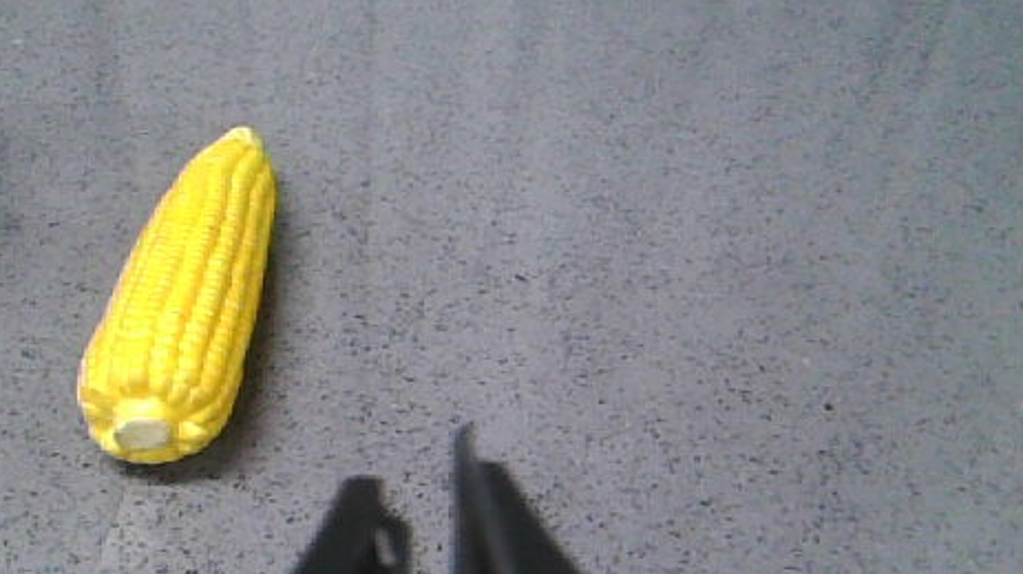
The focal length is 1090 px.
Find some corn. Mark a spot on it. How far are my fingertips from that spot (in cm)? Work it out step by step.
Where the fingertips would meet: at (434, 553), depth ~ 11.7 cm
Corn: at (186, 296), depth ~ 35.4 cm
Ahead = object depth - fingertip depth = 35.4 - 11.7 = 23.7 cm
Right of the fingertips ~ -7.4 cm
Down from the fingertips ~ -1.8 cm
Total distance = sqrt(ahead**2 + right**2 + down**2) = sqrt(23.7**2 + (-7.4)**2 + (-1.8)**2) = 24.9 cm
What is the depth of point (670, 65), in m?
0.615
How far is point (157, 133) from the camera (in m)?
0.527
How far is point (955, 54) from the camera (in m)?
0.644
